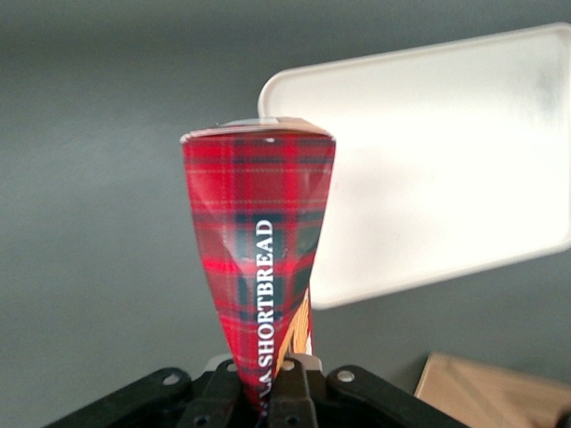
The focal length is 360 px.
Range to the box @ 257,270 in cm? Answer in a sentence. It may not be in the frame, in which case answer 'not visible'.
=> The depth of the box @ 257,270 is 9.9 centimeters.
Find the tray. Give the pixel, then the depth in cm. It may not be in the frame, in which case answer 'not visible'.
=> 439,158, 41.6 centimeters
Can you estimate how far the spot at 244,270 is from the spot at 232,383 in cm? Answer in a sentence.
=> In the real scene, the spot at 232,383 and the spot at 244,270 are separated by 3.7 centimeters, point to point.
